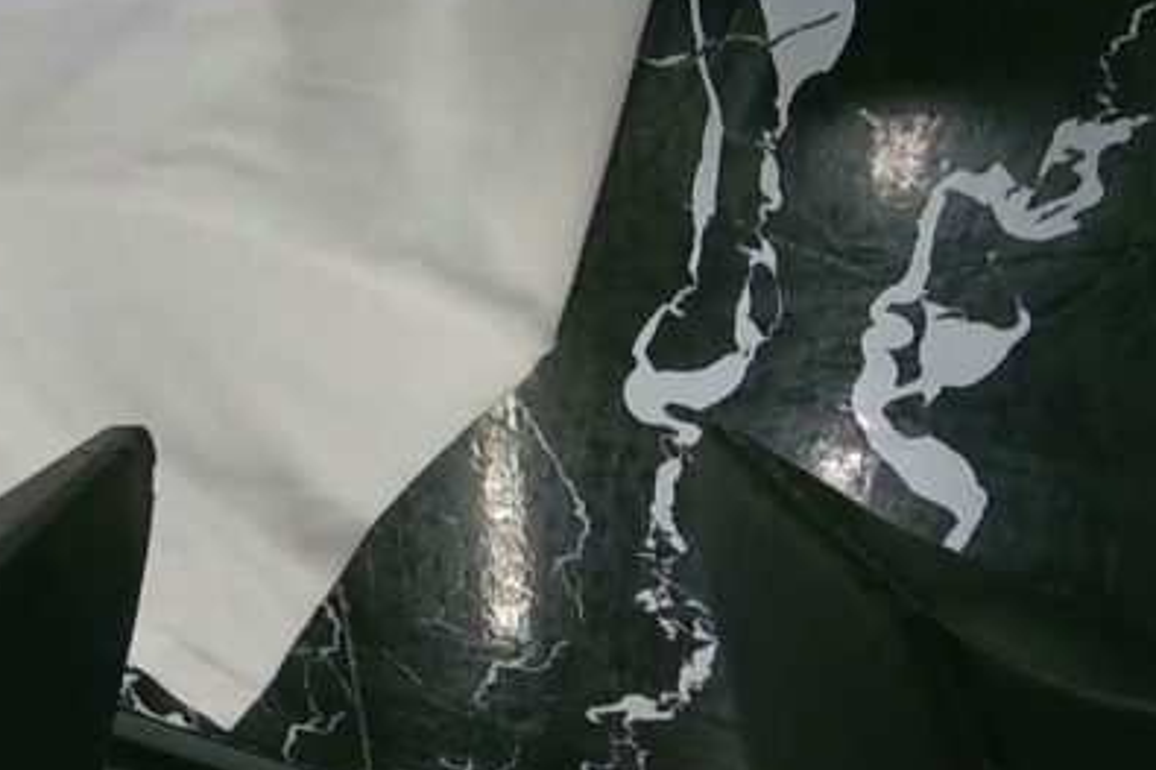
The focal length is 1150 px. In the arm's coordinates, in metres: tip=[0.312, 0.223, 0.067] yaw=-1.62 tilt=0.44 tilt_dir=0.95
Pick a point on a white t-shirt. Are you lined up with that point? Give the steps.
White t-shirt: pixel (80, 10)
Where the gripper would land: (553, 217)
Offset right in the image ≈ -0.087 m
Offset up in the image ≈ 0.026 m
Image right, in the arm's axes = (cos(yaw), sin(yaw)) = (cos(-1.62), sin(-1.62)) = (-0.049, -0.999)
Image up, in the arm's axes = (-sin(yaw), cos(yaw)) = (0.999, -0.049)
Move = offset right * image right + offset up * image up = -0.087 * (-0.049, -0.999) + 0.026 * (0.999, -0.049) = (0.030, 0.086) m
New position = tip + move = (0.312, 0.223) + (0.030, 0.086) = (0.342, 0.309) m
Length of the move = sqrt(0.030^2 + 0.086^2) = 0.091 m
Lined up (within 0.02 m)? 0.091 >= 0.02, so no
